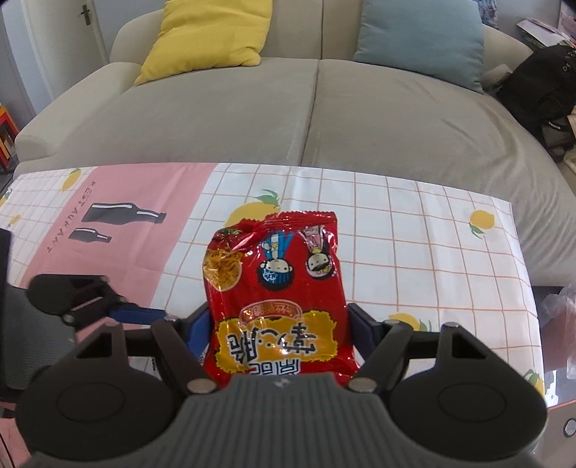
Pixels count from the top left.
Roughly how far is the grey sofa at pixel (287, 116) from the red snack bag at pixel (276, 288) in the actual scene, in cm? Round it. Reply in plain English.

Roughly 46 centimetres.

For this photo, is the point at (152, 206) or the grey sofa at pixel (287, 116) closer to the camera? Reply in plain English.

The closer one is the point at (152, 206).

Tell me how far into the scene the point at (493, 305) sits, measured from the camera. Answer in cm. Round it. Reply in plain English.

Depth: 25 centimetres.

The point at (489, 343) or the red snack bag at pixel (276, 288): which one is nearer the camera? Reply in plain English.

The red snack bag at pixel (276, 288), it seems.

How far back from the lens is the point at (164, 81), in cm? Round it. Reply in plain English.

The camera is 68 centimetres from the point at (164, 81).

